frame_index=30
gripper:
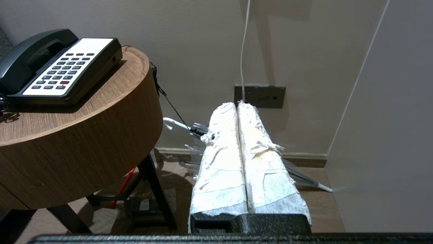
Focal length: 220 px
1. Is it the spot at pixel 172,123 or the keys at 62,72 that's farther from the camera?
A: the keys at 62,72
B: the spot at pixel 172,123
B
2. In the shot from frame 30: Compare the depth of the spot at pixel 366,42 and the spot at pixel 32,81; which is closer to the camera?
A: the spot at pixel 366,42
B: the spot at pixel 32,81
B
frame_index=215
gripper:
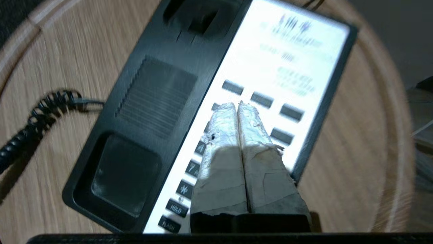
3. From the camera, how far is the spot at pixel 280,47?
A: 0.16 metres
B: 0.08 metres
A
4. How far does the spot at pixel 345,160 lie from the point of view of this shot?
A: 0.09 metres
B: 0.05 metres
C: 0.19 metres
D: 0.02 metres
C
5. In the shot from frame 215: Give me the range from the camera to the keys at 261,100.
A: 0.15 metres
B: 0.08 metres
A
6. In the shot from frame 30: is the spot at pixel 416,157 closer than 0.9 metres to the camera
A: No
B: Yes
B
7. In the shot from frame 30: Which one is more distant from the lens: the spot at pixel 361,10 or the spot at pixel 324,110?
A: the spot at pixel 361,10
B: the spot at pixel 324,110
B
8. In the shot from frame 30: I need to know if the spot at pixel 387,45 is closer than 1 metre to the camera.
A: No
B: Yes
B
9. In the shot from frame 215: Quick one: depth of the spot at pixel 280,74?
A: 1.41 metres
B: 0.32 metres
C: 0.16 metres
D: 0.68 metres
C
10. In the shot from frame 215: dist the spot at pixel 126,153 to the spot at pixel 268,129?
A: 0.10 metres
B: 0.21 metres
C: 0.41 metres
A
